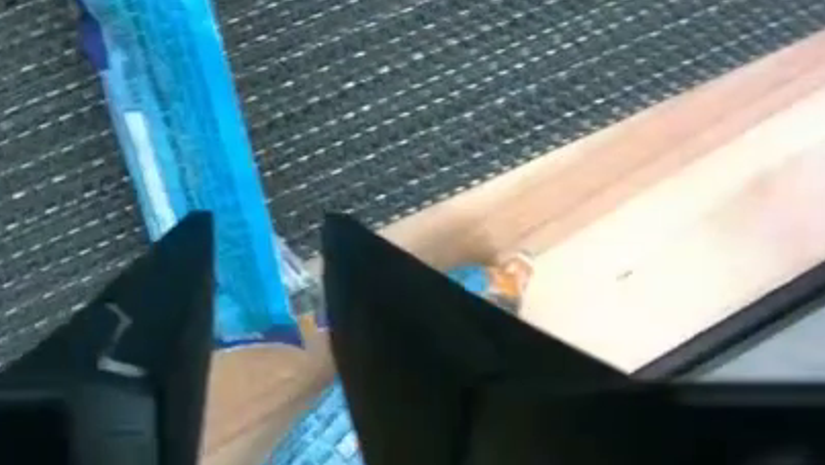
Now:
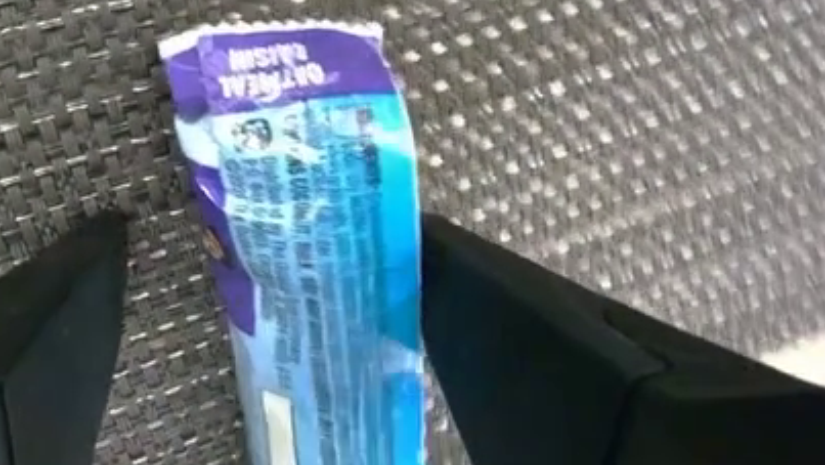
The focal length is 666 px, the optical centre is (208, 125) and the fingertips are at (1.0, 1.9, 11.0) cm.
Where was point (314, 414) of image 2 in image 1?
[158, 115]
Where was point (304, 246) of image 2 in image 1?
out of view
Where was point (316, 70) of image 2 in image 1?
out of view
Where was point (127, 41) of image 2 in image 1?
out of view
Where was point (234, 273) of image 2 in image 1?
[89, 25]
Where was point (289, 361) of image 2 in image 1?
[133, 76]
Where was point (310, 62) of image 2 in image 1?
out of view
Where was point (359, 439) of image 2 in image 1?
[192, 125]
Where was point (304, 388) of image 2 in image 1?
[147, 94]
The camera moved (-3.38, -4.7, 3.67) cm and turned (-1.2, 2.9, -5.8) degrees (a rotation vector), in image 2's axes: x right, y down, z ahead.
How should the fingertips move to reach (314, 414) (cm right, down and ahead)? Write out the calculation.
Same point in image 1: (158, 115)
Lens distortion: small
Without the rotation = (158, 115) rotated by (1.2, -2.9, 5.8) degrees = (126, 94)
Shift in y = 94 − 414 = -320 px
Pixels from centre = 94 − 125 = -31 px
Depth = (focal length × move down − pixels from centre × move ahead) / shift = (666 × (-4.7) − (-31) × 3.67) / (-320) = (-3130.2 − (-113.77)) / (-320) = -3016.43 / (-320) = 9.4 cm
Right of the camera = (x − centre x) × depth / focal length = (314 − 208) × 9.4 / 666 = 1.5 cm
Down from the camera = (y − centre y) × depth / focal length = (414 − 125) × 9.4 / 666 = 4.1 cm
From the fingertips = (right, down, depth) − fingertips = (1.5, 4.1, 9.4) − (1.0, 1.9, 11.0) = (0.5, 2.2, -1.6) cm
Would closing now pinch that exact spot? maybe
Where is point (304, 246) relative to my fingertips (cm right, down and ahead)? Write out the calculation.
Same point in image 1: out of view, so can't triangulate
Depth by eye ≈ 9.0 cm
Right of the camera = (x − centre x) × depth / focal length = (304 − 208) × 9.0 / 666 = 1.3 cm
Down from the camera = (y − centre y) × depth / focal length = (246 − 125) × 9.0 / 666 = 1.6 cm
From the fingertips = (right, down, depth) − fingertips = (1.3, 1.6, 9.0) − (1.0, 1.9, 11.0) = (0.3, -0.3, -2.0) cm
Would closing now pinch that exact spot? yes
